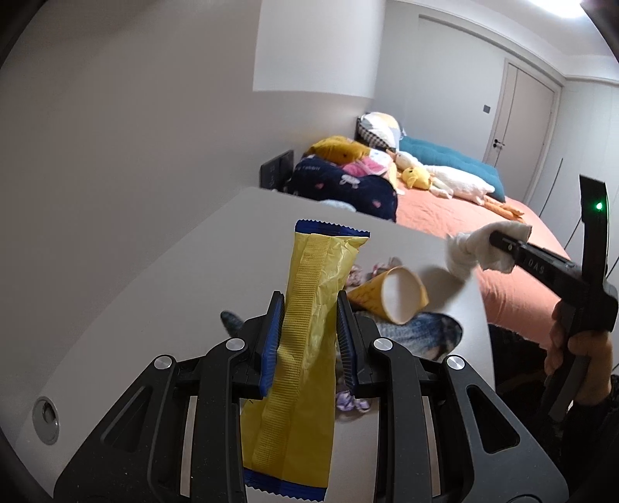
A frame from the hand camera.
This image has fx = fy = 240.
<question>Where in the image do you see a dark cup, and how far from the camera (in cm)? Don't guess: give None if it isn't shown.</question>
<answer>None</answer>
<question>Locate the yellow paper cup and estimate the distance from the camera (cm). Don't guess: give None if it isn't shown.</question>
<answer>(x=391, y=298), 21.0 centimetres</answer>
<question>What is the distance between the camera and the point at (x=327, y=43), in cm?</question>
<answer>About 61.6 centimetres.</answer>
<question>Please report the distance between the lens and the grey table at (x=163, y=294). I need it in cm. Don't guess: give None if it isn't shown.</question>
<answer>About 25.9 centimetres.</answer>
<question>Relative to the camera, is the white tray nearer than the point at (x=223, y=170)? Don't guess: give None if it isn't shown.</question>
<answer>None</answer>
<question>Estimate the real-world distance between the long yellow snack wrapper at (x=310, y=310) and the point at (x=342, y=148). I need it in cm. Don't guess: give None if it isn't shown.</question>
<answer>About 72.7 centimetres.</answer>
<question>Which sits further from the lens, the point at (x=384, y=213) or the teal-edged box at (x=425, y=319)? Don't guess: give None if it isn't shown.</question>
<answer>None</answer>
